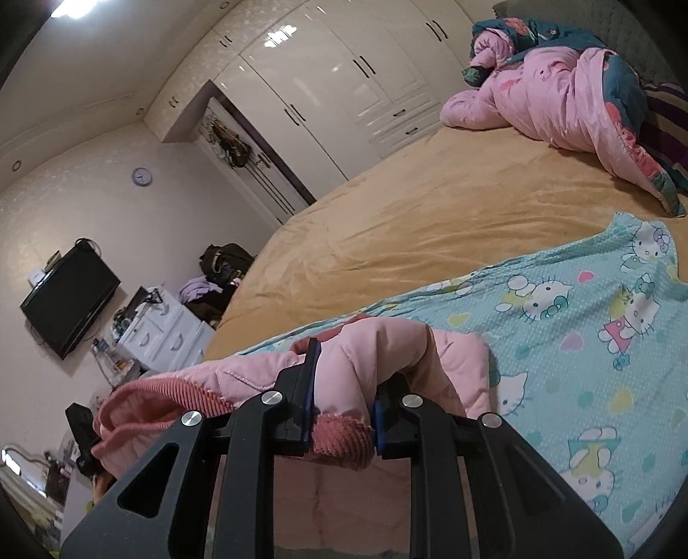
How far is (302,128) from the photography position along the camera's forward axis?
222.0 centimetres

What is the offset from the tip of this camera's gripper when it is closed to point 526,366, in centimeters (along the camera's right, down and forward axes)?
(24.2, 7.2, 14.3)

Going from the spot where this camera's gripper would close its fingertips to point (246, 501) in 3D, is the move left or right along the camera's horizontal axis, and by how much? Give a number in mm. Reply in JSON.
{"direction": "left", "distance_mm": 22}

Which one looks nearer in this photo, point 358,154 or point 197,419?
point 197,419

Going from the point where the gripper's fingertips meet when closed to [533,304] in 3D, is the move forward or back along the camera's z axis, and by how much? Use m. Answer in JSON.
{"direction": "forward", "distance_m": 0.187}

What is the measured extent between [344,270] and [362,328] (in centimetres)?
66.6

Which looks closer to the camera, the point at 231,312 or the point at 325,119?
the point at 231,312

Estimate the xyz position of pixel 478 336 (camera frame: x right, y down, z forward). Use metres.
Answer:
(0.178, 0.069, 0.305)

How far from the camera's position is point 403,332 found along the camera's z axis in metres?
0.10

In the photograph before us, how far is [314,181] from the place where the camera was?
2563 mm

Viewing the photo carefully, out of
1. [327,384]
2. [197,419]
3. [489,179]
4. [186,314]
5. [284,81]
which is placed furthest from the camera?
[284,81]

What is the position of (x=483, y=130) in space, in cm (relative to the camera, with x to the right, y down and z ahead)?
(65.2, -70.3, 93.9)

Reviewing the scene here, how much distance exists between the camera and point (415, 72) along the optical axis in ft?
5.76

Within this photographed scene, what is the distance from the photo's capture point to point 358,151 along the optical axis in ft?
7.63

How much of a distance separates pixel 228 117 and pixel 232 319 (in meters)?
2.52

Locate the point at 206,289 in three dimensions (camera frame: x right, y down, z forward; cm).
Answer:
(-104.6, 4.3, 185.5)

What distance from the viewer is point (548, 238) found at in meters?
0.37

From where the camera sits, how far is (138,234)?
5.977 ft

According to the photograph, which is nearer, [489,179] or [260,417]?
[260,417]

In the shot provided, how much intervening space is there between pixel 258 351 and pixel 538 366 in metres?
0.70

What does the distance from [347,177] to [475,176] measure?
1.99 meters

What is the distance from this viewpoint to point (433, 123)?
80.35 inches

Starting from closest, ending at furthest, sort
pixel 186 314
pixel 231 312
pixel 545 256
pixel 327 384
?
pixel 327 384 → pixel 545 256 → pixel 231 312 → pixel 186 314

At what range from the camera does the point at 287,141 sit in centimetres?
231.0

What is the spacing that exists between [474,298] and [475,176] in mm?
501

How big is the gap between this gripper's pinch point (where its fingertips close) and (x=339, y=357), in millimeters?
39

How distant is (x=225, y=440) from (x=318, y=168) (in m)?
2.70
